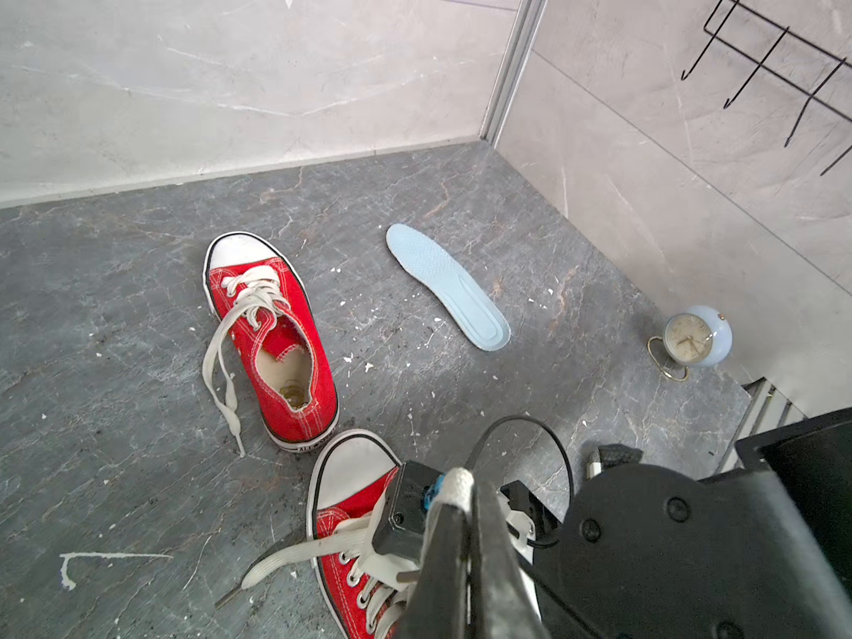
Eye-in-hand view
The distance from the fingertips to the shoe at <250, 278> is 36.3 cm.
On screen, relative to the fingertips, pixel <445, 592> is lower.
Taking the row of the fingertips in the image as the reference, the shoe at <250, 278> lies above it.
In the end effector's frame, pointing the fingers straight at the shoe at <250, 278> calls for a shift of 22.7 cm left and 5.5 cm down.
